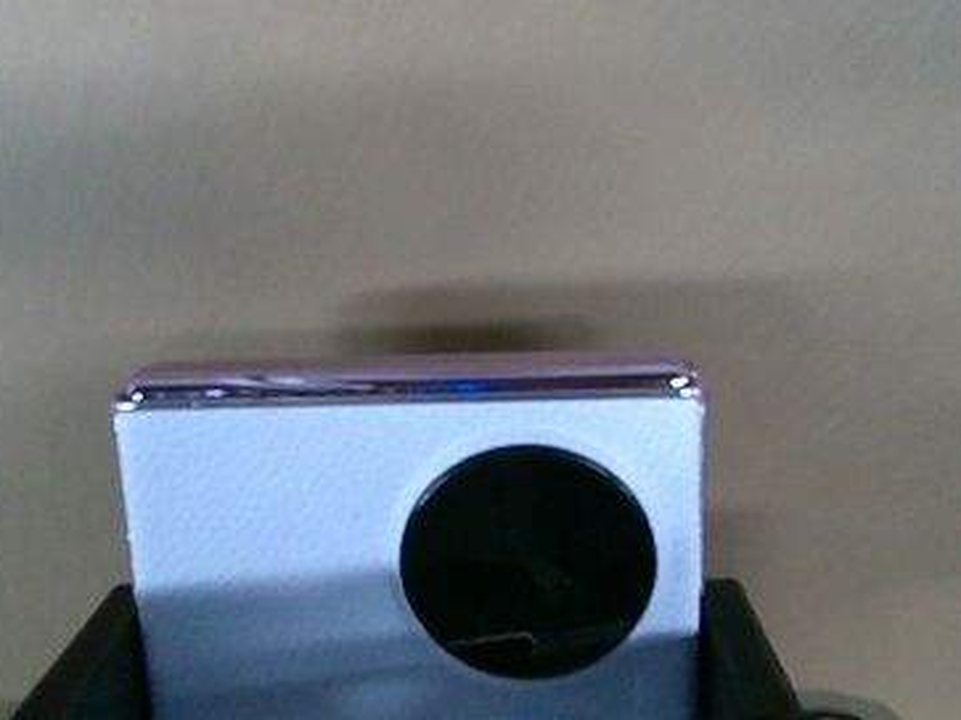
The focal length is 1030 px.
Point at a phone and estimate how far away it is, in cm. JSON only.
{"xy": [416, 575], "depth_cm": 13.0}
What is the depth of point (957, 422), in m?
0.172
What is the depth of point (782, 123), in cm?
16.3
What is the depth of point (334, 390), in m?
0.129
